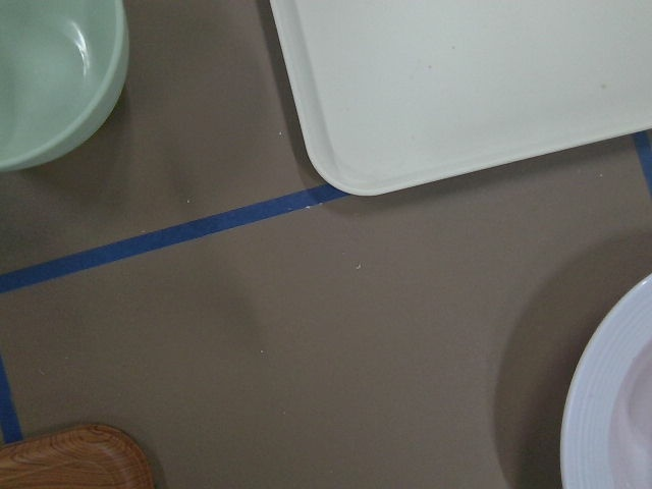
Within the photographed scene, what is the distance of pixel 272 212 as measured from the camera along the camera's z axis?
0.27 metres

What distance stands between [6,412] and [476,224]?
28.2 cm

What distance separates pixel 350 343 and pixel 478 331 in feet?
0.24

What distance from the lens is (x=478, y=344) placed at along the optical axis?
0.27 metres

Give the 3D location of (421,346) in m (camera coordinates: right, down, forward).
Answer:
(0.055, 0.058, 0.272)

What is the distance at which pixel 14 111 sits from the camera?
0.26 metres

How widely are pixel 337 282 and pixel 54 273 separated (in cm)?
15.7

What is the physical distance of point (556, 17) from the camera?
0.28 m

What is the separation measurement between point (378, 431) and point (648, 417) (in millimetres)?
156

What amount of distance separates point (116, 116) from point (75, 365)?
0.14m

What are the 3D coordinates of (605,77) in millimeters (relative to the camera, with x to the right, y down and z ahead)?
(168, -101, 283)

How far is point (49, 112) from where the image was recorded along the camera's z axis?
25.8 cm

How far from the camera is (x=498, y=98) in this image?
0.912ft

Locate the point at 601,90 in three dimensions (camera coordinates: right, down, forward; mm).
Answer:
(165, -94, 282)

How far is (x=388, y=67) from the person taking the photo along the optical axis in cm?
27.5

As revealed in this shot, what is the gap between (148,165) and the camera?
0.872 feet

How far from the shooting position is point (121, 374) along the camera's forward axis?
0.26 metres

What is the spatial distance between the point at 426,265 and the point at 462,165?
0.06 meters
